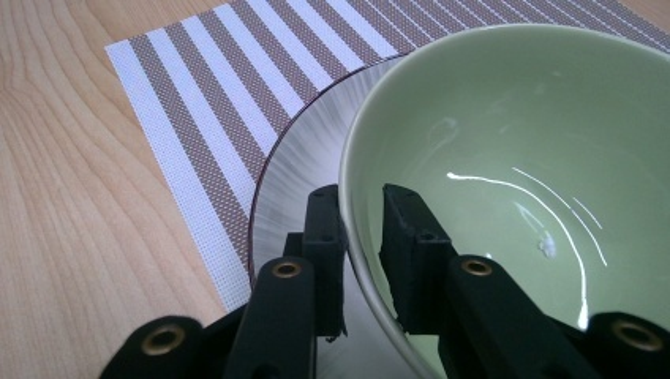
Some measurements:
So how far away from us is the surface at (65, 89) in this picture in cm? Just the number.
19.8
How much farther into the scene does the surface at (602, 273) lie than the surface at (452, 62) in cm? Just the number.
2.3
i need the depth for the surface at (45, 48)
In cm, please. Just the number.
21.4
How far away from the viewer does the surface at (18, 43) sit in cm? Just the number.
21.6
